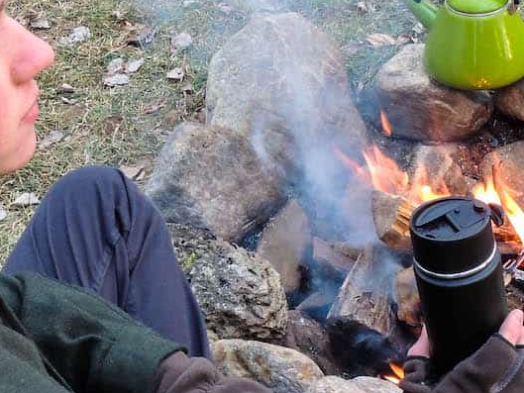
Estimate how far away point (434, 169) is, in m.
3.729
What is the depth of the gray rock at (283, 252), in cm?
366.2
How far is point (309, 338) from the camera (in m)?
3.355
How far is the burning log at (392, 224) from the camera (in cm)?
331.8
